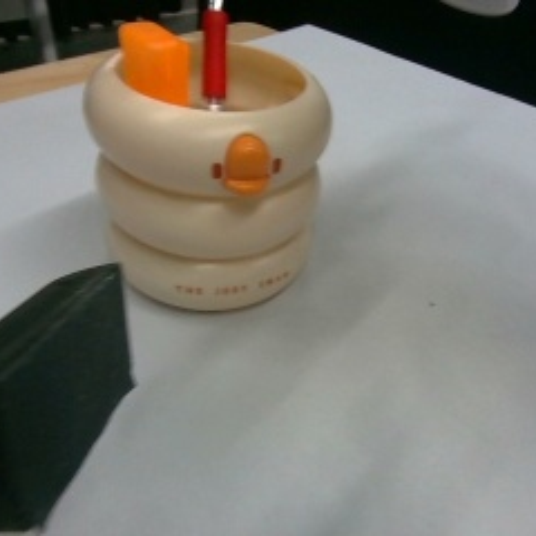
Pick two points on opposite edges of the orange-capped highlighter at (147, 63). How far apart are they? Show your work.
Real span ≈ 2.5 cm
Edge pixels: (121, 63), (188, 63)
Span in the image = 188 - 121 = 67 px
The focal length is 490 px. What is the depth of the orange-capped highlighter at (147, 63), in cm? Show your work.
Depth = focal length · real span / span in the image = 490 · 2.5 / 67 = 18.3 cm
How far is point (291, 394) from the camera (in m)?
0.207
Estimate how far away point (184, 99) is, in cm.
18.8
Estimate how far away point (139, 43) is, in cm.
17.2
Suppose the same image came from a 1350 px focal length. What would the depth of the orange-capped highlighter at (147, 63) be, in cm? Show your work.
Depth = focal length · real span / span in the image = 1350 · 2.5 / 67 = 50.4 cm
